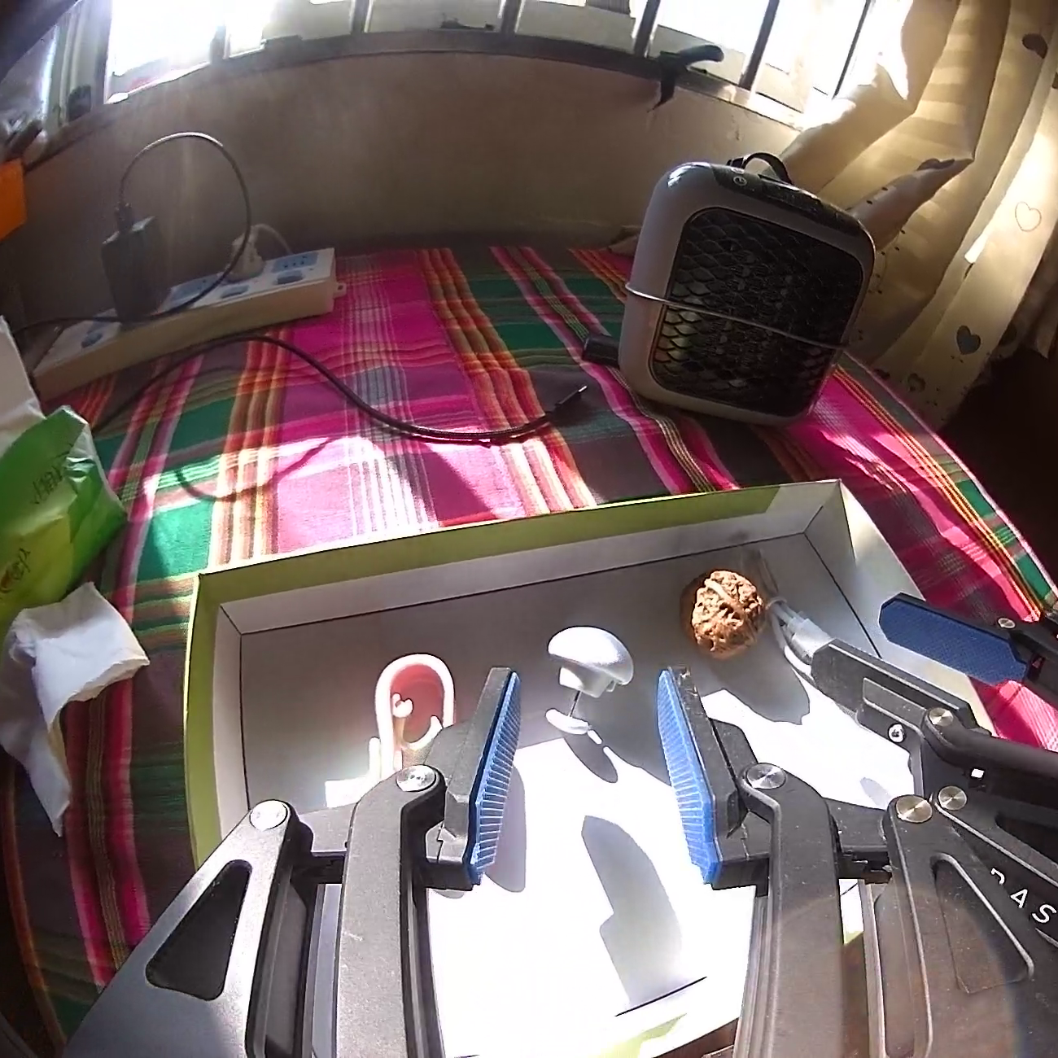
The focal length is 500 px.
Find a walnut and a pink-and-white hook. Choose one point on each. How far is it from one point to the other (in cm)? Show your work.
Walnut: at (723, 623), depth ~ 15.6 cm
Pink-and-white hook: at (415, 701), depth ~ 12.4 cm
Offset across the image ~ 9.1 cm
Depth offset = 15.6 - 12.4 = 3.2 cm
Total distance = sqrt(offset across the image**2 + depth offset**2) = sqrt(9.1**2 + 3.2**2) = 9.6 cm
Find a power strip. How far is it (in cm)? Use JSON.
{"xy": [198, 302], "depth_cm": 22.5}
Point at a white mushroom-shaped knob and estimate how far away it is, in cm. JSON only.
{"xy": [588, 652], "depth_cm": 13.7}
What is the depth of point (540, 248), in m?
0.403
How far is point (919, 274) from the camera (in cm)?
50.7
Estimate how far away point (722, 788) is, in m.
0.076
